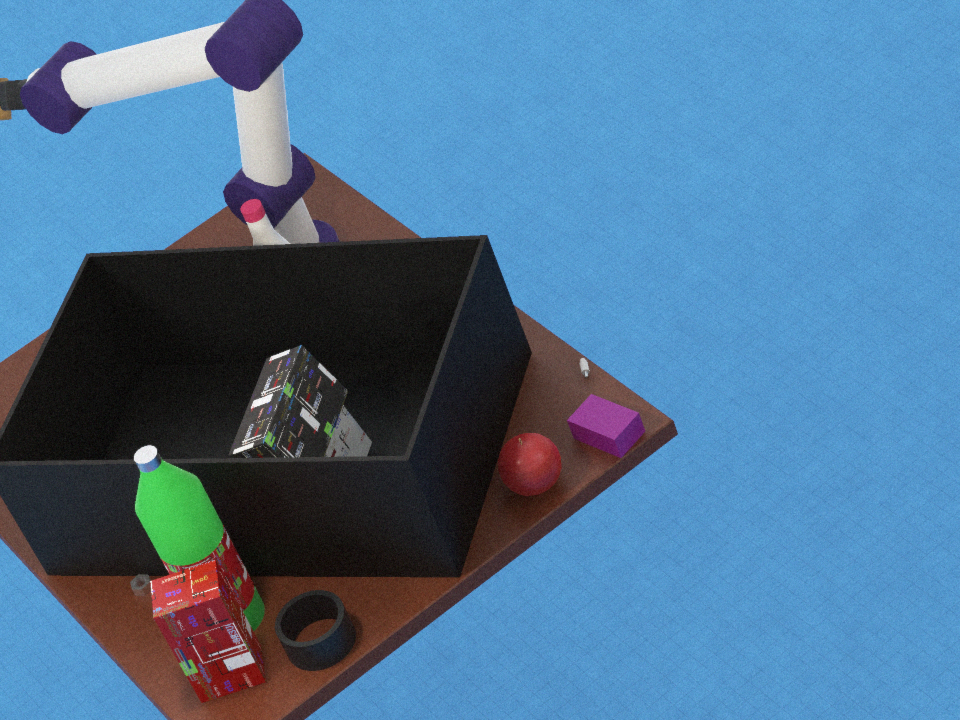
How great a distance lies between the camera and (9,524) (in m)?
3.726

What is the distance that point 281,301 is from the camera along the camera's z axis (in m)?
3.710

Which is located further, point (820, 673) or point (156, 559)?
point (820, 673)

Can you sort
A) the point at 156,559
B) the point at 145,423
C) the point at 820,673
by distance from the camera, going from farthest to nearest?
the point at 820,673 > the point at 145,423 > the point at 156,559

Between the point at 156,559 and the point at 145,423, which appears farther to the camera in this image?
the point at 145,423

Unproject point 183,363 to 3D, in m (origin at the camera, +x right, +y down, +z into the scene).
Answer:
(-0.425, 0.005, 3.858)

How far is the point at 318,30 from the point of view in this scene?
229.04 inches

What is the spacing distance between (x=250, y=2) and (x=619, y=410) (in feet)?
2.423

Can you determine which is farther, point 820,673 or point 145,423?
point 820,673

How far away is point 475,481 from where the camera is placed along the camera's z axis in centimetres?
346.6

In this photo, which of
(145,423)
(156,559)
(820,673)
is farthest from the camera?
(820,673)

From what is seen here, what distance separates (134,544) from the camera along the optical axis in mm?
3529

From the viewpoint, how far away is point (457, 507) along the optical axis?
3407 millimetres

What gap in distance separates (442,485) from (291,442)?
0.667 feet

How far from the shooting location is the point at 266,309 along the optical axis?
12.236 ft

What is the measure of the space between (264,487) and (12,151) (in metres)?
2.630

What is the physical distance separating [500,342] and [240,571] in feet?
1.537

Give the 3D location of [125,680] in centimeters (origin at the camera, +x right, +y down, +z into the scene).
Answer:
(-60.4, 54.6, 458.6)

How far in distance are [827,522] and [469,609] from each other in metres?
0.610

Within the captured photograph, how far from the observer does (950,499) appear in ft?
14.264

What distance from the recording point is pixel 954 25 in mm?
5209

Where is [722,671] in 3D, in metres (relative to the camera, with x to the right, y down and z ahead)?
(0.381, 0.490, 4.228)

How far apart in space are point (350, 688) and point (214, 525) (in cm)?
114.5
